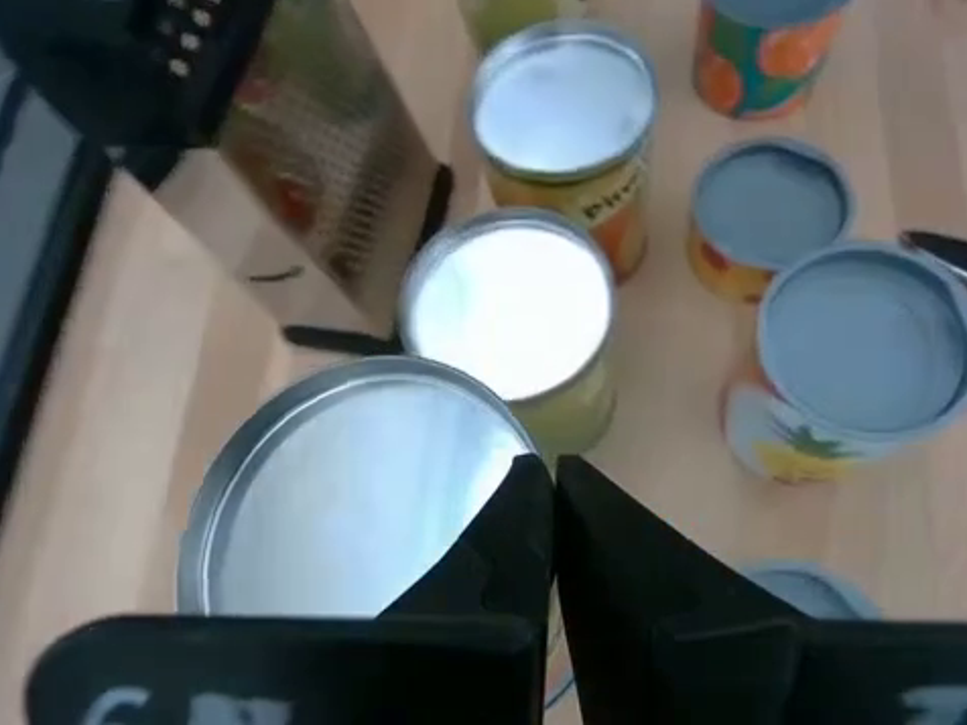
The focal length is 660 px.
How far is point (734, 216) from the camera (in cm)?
28.1
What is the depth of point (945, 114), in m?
0.357
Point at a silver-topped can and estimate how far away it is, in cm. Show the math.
Position in the image: (563, 92)
Opposite edges: (476, 139), (646, 154)
Span in the image = √((646 − 476)² + (154 − 139)²) = 171 px
True span ≈ 5.9 cm
Depth = focal length × true span / span in the image = 660 × 5.9 / 171 = 22.8 cm
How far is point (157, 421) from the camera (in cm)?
37.9
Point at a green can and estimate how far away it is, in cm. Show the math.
Position in the image: (766, 33)
Opposite edges: (695, 56), (825, 56)
Span in the image = 825 − 695 = 130 px
True span ≈ 5.7 cm
Depth = focal length × true span / span in the image = 660 × 5.7 / 130 = 28.9 cm
